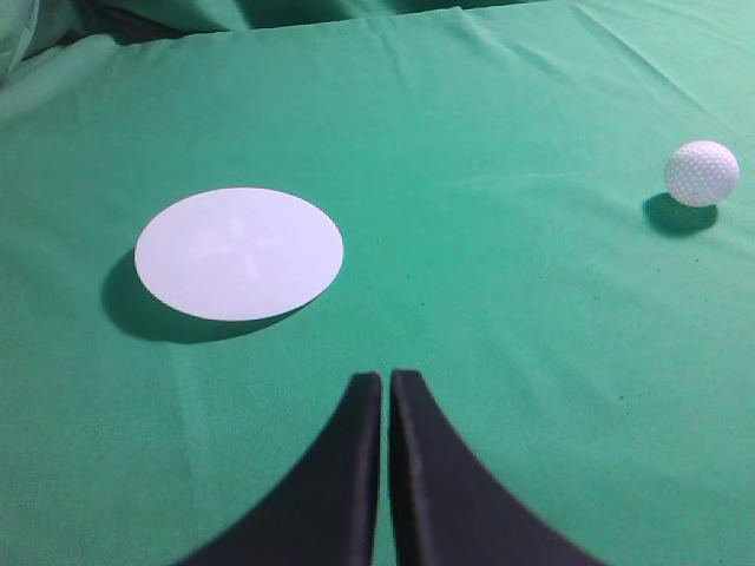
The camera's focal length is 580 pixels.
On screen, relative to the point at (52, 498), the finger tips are higher.
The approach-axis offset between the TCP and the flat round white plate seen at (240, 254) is 22.0 centimeters.
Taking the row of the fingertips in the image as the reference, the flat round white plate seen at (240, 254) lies above it.
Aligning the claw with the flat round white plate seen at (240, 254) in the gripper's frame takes 8.5 centimeters to the left and 4.5 centimeters down.
